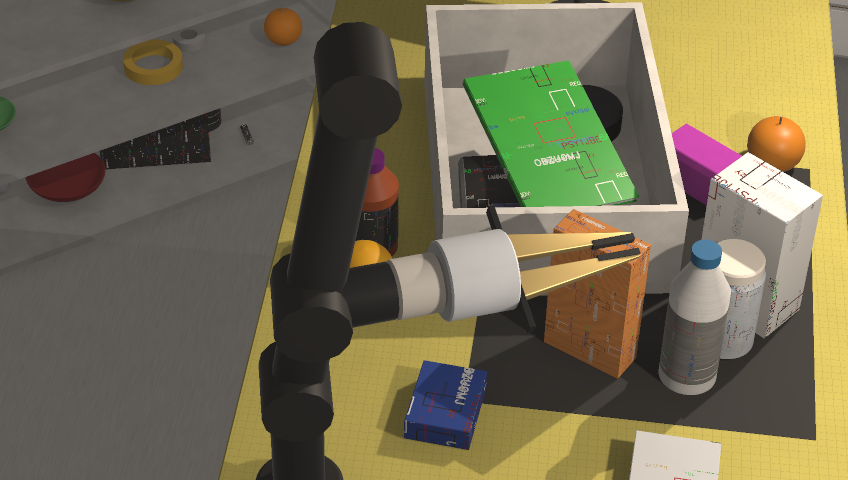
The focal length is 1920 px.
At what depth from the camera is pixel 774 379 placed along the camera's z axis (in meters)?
2.017

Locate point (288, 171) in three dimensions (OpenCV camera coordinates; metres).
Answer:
(-0.259, -0.131, 3.678)

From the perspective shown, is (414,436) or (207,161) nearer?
(414,436)

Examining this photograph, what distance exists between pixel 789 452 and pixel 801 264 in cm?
21.2

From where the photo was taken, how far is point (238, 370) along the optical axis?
3286 millimetres

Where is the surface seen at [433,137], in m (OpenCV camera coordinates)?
(0.011, -0.117, 2.189)

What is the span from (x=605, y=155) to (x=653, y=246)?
135mm

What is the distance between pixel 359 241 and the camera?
6.798ft

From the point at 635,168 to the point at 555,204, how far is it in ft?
0.693

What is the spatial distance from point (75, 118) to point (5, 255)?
0.279 meters

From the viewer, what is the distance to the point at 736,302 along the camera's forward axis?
1.974m

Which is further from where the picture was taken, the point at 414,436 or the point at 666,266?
the point at 666,266

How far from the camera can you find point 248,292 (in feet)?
11.249

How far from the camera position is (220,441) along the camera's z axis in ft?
10.384

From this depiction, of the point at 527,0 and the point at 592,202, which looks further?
the point at 527,0

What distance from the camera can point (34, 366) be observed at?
328.4cm

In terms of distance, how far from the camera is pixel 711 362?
77.71 inches

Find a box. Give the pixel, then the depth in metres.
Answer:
[445,405], 1.944 metres
